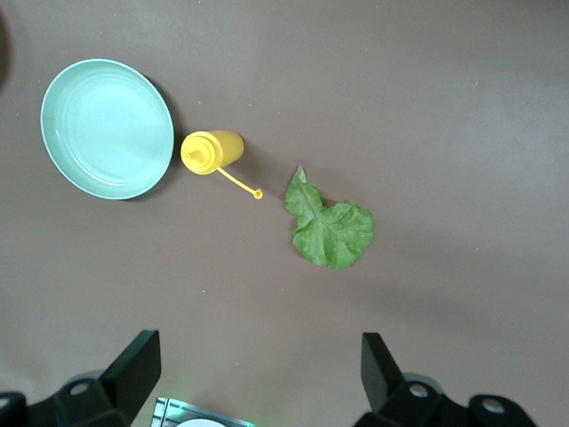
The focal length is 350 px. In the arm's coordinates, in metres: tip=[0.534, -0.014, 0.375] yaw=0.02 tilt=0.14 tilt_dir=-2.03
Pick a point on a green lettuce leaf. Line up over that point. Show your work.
Green lettuce leaf: pixel (331, 236)
Spot straight below the gripper: (292, 196)
Gap right in the picture ≈ 0.059 m
Gap up in the picture ≈ -0.062 m
Picture right, in the arm's axes = (cos(yaw), sin(yaw)) = (cos(0.02), sin(0.02)) = (1.000, 0.020)
Picture up, in the arm's axes = (-sin(yaw), cos(yaw)) = (-0.020, 1.000)
Move = gap right × picture right + gap up × picture up = 0.059 × (1.000, 0.020) + (-0.062) × (-0.020, 1.000) = (0.060, -0.061) m
Target = tip + move = (0.534, -0.014) + (0.060, -0.061) = (0.594, -0.075) m
Distance to move = √(0.060² + (-0.061)²) = 0.086 m
Lined up before the move (within 0.02 m)? 0.086 ≥ 0.02, so no
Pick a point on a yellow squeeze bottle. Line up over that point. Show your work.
Yellow squeeze bottle: pixel (208, 151)
Spot straight below the gripper: (292, 196)
Gap right in the picture ≈ -0.084 m
Gap up in the picture ≈ 0.077 m
Picture right, in the arm's axes = (cos(yaw), sin(yaw)) = (cos(0.02), sin(0.02)) = (1.000, 0.020)
Picture up, in the arm's axes = (-sin(yaw), cos(yaw)) = (-0.020, 1.000)
Move = gap right × picture right + gap up × picture up = -0.084 × (1.000, 0.020) + 0.077 × (-0.020, 1.000) = (-0.086, 0.075) m
Target = tip + move = (0.534, -0.014) + (-0.086, 0.075) = (0.448, 0.061) m
Distance to move = √((-0.086)² + 0.075²) = 0.114 m
Lined up before the move (within 0.02 m)? 0.114 ≥ 0.02, so no
